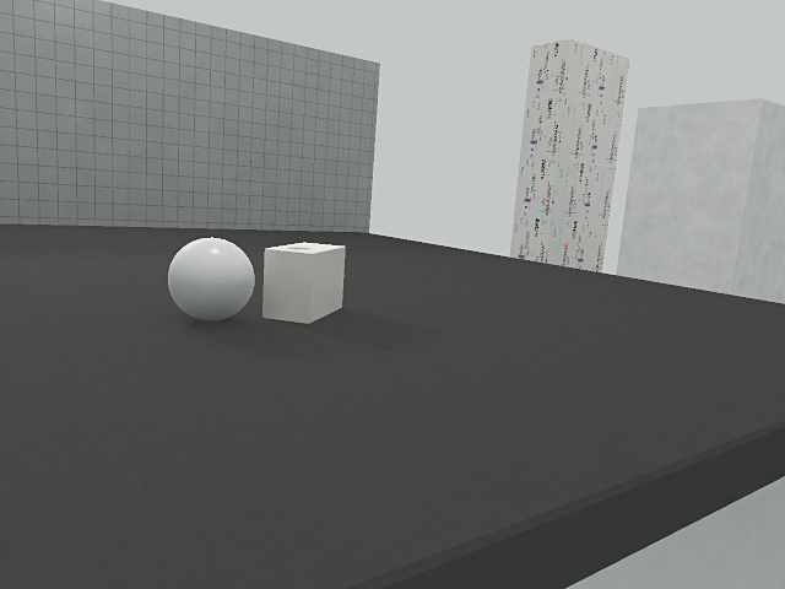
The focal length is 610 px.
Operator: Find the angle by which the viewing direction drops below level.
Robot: 9°
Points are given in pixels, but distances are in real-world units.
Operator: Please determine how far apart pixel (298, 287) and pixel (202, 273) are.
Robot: 6.4 centimetres
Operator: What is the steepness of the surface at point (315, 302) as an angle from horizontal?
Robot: 90°
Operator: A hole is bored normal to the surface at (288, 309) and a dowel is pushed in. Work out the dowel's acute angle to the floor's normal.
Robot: 90°
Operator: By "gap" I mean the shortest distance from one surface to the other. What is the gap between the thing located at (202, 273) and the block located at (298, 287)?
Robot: 0.8 centimetres
